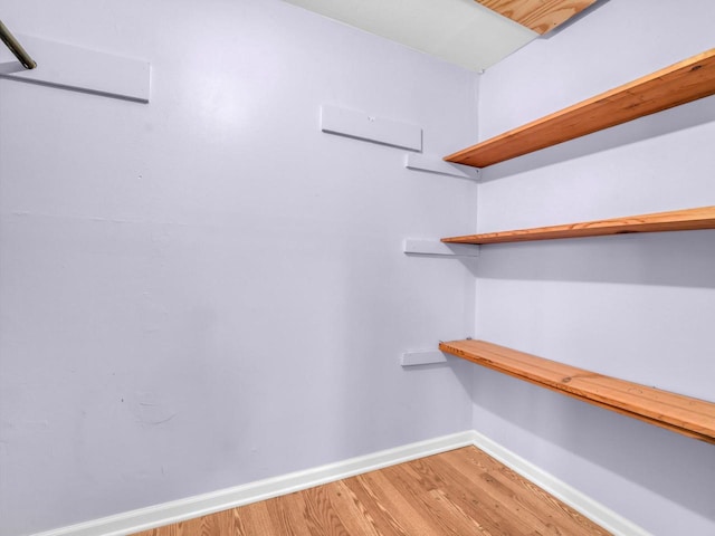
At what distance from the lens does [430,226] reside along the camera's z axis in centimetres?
184

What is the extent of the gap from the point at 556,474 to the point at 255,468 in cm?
137

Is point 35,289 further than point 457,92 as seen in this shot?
No

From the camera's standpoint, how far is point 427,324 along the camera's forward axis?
183 centimetres

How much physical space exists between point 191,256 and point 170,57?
79cm

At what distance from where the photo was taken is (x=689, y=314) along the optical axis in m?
1.12

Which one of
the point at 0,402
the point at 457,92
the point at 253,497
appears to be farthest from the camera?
the point at 457,92

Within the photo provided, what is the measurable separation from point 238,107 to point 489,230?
4.77 ft

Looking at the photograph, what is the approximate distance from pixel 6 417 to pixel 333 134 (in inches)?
65.1

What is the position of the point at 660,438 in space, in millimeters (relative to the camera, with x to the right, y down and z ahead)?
(1085, 609, 1175)

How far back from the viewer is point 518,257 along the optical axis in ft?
5.66

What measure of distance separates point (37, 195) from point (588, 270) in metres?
2.15

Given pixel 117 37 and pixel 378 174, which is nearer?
pixel 117 37

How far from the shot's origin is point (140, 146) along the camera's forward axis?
4.16ft

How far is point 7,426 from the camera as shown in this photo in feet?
3.69

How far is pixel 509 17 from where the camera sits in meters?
1.46

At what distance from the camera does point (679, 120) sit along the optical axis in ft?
3.76

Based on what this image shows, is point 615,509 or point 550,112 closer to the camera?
point 615,509

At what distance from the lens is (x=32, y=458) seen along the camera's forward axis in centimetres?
116

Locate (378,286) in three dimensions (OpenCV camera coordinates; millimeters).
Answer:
(107, 95, 1700)

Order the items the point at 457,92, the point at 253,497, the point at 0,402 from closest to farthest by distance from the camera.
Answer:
the point at 0,402 → the point at 253,497 → the point at 457,92

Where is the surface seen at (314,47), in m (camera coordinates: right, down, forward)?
(-0.20, -1.04, 1.55)

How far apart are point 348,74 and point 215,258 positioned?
1.10 meters
